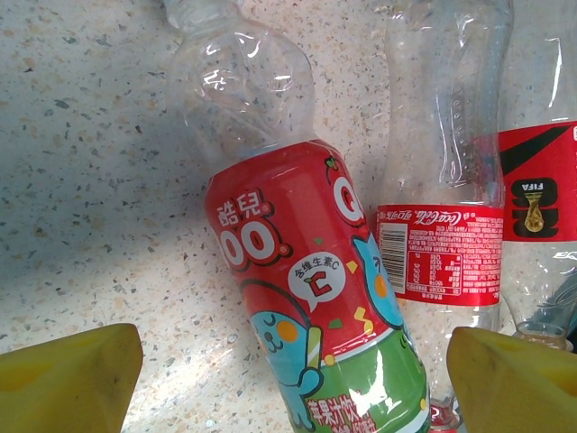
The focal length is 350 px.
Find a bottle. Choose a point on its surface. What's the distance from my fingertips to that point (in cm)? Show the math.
Where the fingertips would meet: pixel (293, 344), depth: about 9.3 cm
Bottle: pixel (287, 220), depth: about 11.9 cm
Forward = object depth - fingertip depth = 11.9 - 9.3 = 2.6 cm
Right of the fingertips: about -0.2 cm
Down from the fingertips: about -3.3 cm
Total distance = sqrt(forward^2 + right^2 + down^2) = sqrt(2.6^2 + (-0.2)^2 + (-3.3)^2) = 4.2 cm
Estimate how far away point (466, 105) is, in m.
0.172
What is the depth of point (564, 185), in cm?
18.4
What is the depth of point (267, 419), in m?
0.181
